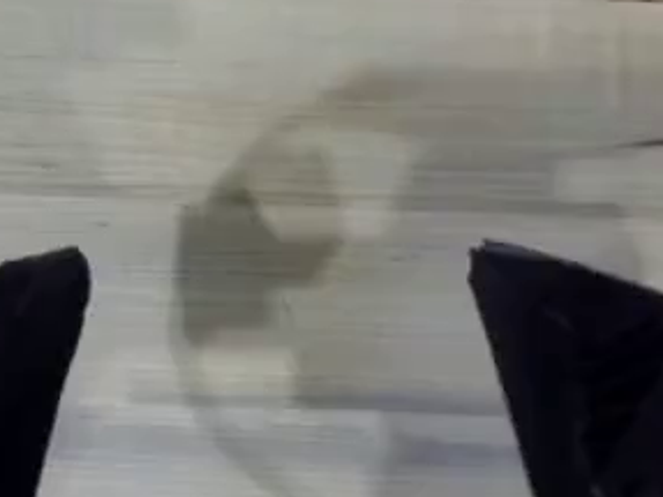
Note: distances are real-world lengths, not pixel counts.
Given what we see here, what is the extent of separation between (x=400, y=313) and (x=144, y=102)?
0.143 m

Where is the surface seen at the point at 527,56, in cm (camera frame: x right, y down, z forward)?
(8.2, -8.1, 36.0)

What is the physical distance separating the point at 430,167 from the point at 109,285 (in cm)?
14.8

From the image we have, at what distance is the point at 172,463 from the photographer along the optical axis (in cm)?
37.5

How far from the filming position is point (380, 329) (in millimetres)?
371

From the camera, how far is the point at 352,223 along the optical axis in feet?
1.199

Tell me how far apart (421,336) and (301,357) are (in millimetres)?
53

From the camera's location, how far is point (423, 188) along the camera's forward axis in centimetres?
36.5

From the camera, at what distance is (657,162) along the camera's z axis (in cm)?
36.6

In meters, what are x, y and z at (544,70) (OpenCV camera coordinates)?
(0.089, -0.075, 0.361)

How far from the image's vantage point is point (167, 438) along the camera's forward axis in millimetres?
374

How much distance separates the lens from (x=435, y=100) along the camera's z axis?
1.183 ft

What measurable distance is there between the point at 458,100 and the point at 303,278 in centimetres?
10.1

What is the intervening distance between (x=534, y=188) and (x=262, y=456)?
0.544 ft

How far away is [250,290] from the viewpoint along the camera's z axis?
0.368 metres

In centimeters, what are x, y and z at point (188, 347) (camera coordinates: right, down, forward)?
(-6.3, 4.3, 37.0)

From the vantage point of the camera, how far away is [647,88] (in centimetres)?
36.3

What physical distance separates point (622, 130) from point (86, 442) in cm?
26.8
